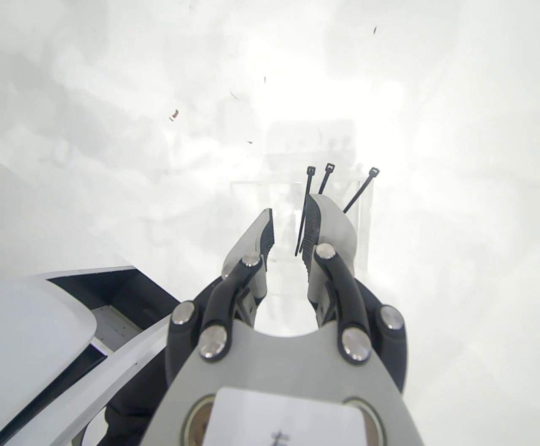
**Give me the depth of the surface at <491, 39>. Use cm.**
10.7

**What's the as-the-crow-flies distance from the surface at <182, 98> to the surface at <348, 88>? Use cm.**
13.9

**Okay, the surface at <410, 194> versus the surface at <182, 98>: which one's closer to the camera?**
surface at <410, 194>

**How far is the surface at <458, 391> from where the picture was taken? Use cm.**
17.8

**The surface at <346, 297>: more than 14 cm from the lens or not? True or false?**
false

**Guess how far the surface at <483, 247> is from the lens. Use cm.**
13.9

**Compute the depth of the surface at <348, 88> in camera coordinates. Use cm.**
13.2

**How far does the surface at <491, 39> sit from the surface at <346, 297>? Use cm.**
16.6

